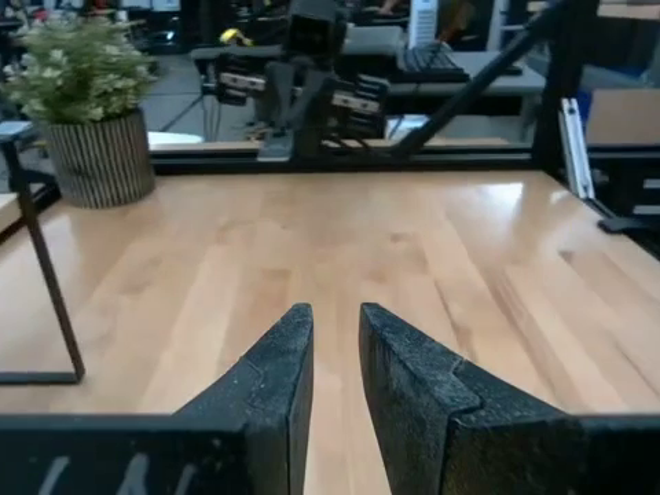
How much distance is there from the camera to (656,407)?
312 mm

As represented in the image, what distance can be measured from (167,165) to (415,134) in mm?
402

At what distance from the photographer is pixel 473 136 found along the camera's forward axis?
0.93 meters

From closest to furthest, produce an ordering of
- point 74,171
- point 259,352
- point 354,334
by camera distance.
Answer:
point 259,352 < point 354,334 < point 74,171

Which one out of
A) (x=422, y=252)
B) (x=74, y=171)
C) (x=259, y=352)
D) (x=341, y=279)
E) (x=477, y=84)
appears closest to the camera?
(x=259, y=352)

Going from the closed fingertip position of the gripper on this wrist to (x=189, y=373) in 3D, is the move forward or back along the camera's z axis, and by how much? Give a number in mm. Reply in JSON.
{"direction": "forward", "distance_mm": 220}

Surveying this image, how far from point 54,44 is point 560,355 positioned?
0.62m

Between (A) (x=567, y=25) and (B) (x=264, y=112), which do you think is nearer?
(B) (x=264, y=112)

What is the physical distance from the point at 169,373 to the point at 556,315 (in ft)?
1.07

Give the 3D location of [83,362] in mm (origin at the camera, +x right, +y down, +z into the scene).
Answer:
(-186, 87, 320)

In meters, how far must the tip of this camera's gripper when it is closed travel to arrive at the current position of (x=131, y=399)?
0.26

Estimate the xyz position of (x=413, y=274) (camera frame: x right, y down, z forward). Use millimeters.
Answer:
(82, 27, 454)

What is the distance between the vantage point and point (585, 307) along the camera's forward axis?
409mm

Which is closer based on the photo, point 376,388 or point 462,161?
point 376,388

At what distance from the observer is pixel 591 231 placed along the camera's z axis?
0.54 m

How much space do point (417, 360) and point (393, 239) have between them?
449 mm

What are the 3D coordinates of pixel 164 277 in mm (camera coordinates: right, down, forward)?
(-171, 31, 448)

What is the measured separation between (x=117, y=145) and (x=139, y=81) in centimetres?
8.9

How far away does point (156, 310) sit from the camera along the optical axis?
39.8 cm

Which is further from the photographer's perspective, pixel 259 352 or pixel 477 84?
pixel 477 84

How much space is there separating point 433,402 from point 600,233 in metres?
0.56

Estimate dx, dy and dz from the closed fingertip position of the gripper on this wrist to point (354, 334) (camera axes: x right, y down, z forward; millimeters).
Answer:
(18, 53, 264)

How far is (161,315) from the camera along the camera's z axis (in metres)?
0.39

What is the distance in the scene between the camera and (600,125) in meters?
1.86

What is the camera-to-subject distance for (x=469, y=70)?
1053 millimetres

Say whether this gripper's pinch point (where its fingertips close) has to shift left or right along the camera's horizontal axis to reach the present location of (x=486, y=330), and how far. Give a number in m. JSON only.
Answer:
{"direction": "right", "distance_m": 0.127}

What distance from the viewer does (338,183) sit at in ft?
2.22
